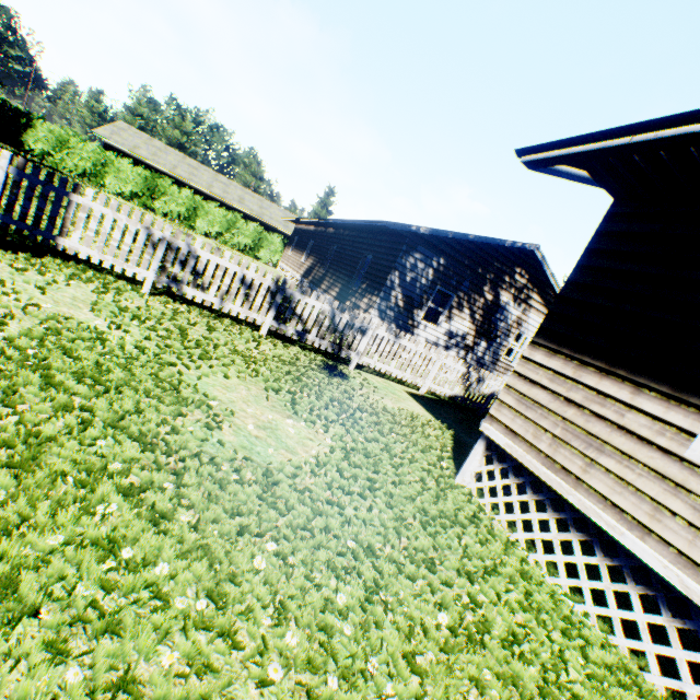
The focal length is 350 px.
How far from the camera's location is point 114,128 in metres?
29.4

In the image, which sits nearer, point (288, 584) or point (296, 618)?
point (296, 618)

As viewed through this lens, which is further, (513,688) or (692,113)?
(692,113)

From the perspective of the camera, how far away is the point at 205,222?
2914cm

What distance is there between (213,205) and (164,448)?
30792 millimetres

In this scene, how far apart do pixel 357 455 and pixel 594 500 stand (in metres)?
2.67

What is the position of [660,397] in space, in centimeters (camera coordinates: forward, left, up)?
(350, -310, -48)

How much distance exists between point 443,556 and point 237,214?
31592 mm

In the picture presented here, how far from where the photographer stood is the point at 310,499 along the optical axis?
10.5ft

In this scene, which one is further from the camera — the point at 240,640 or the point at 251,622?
the point at 251,622

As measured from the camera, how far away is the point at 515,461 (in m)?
4.63

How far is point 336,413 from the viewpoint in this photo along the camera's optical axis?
5.60 m

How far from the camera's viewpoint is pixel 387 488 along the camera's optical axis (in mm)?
4141

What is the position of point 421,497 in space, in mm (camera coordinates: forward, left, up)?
(4258, -872, -1790)

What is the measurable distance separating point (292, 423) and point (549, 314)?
382cm

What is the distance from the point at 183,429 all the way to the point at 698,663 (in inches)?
227

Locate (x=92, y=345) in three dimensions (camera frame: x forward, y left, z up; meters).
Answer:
(3.99, 2.94, 0.06)

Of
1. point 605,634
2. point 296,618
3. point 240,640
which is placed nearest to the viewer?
point 240,640

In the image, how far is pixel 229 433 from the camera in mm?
3715

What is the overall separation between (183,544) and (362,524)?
66.4 inches

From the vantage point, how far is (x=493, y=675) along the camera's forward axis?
2412mm

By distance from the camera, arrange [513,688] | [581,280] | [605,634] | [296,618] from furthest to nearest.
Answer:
1. [581,280]
2. [605,634]
3. [513,688]
4. [296,618]

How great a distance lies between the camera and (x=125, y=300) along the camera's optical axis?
6141 millimetres
